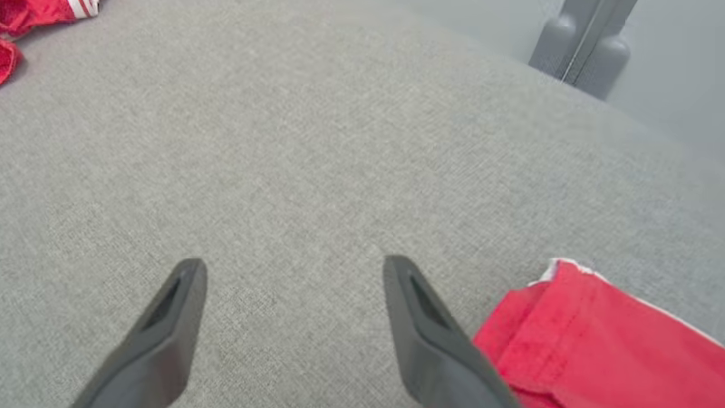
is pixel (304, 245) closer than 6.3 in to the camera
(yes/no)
No.
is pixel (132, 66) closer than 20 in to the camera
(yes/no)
Yes.
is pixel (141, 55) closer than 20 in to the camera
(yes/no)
Yes.
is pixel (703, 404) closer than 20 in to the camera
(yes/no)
Yes.
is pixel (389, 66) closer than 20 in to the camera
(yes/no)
Yes.
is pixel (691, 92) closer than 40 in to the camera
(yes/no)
Yes.
